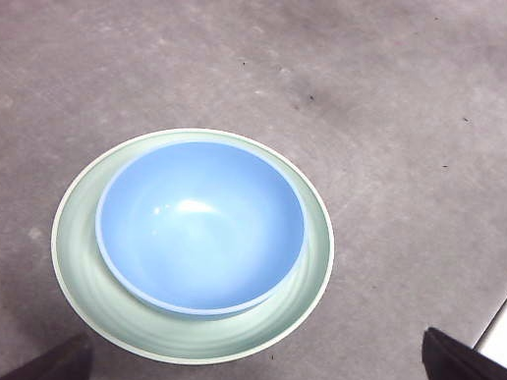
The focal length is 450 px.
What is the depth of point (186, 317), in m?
0.258
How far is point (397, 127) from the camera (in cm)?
44.7
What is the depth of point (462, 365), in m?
0.099
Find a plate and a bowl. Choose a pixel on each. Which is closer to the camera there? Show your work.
Plate: pixel (106, 305), depth: about 25.6 cm
Bowl: pixel (200, 224), depth: about 34.0 cm
Comparison: 25.6 < 34.0
Closer to the camera: plate
